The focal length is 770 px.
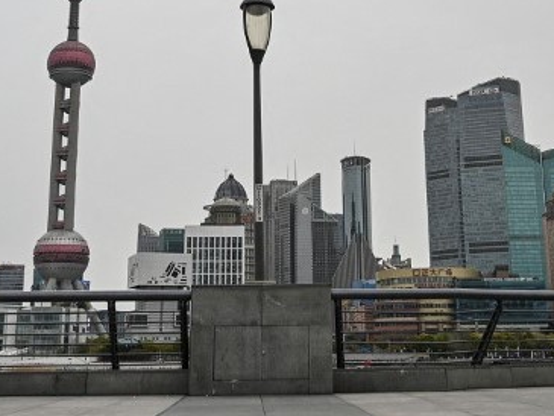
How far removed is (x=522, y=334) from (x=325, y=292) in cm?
297

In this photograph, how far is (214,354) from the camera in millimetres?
8034

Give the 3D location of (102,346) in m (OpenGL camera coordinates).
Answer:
(-2.04, -1.60, -9.27)

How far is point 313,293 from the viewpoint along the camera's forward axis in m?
8.03

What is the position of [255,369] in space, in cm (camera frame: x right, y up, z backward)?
(-21, -162, -801)

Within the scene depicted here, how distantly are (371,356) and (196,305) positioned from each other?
89.0 inches

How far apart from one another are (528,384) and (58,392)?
17.3 ft

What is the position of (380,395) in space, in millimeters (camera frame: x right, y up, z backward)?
(1072, -1910, -8153)

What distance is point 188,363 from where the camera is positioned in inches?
336

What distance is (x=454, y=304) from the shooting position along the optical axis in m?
9.62

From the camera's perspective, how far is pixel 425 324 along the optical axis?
8.56 metres

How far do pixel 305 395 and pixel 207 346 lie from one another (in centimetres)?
111

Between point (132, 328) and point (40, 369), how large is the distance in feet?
5.25

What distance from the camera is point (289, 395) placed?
802cm

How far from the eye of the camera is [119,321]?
329 inches

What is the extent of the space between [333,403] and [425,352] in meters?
2.20

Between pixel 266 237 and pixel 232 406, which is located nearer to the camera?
pixel 232 406

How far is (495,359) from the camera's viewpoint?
9538 millimetres

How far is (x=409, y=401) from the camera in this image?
7.33m
